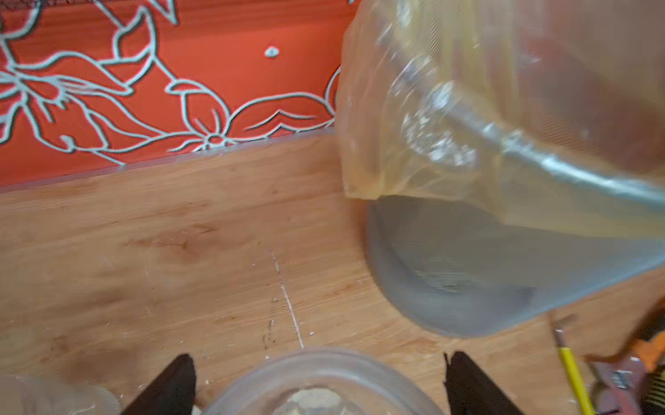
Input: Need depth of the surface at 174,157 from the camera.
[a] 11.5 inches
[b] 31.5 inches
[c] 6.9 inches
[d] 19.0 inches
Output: [d] 19.0 inches
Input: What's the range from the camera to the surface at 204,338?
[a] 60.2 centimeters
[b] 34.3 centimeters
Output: [b] 34.3 centimeters
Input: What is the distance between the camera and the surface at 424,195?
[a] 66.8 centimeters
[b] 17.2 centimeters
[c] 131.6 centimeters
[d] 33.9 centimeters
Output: [b] 17.2 centimeters
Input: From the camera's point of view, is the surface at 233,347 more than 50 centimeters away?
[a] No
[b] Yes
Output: [a] No
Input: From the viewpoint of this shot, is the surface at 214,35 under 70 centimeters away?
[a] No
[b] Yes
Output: [b] Yes
